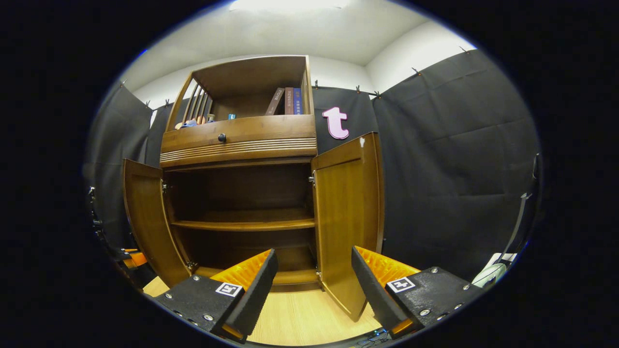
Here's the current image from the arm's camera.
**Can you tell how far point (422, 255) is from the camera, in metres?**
0.768 m

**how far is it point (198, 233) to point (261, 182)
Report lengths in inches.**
19.0 in

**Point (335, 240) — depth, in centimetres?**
35.2 cm

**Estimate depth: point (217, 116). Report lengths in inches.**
31.0 in

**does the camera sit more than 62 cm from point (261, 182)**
yes

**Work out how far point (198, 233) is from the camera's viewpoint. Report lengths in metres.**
0.583 m

